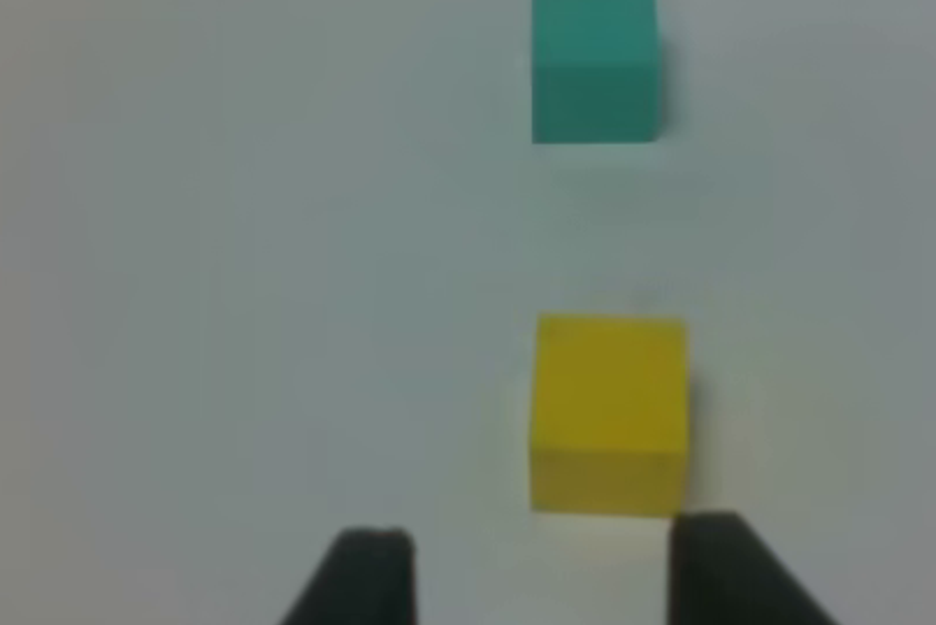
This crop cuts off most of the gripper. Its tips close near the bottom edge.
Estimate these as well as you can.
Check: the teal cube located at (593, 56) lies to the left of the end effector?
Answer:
no
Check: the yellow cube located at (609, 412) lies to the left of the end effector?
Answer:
no
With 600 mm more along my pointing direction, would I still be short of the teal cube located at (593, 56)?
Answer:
no
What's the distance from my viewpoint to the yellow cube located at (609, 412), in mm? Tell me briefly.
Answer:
I'd estimate 342 mm.
